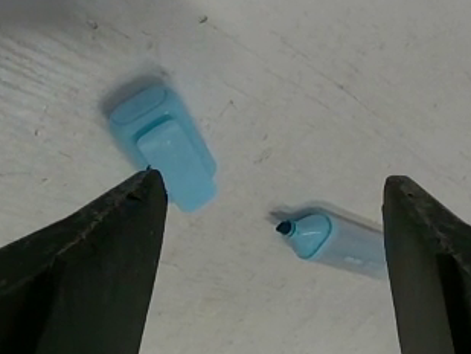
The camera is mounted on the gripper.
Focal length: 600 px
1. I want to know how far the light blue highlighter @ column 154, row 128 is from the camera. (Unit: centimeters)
Around 18.3 centimeters.
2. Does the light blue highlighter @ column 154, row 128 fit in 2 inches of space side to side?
yes
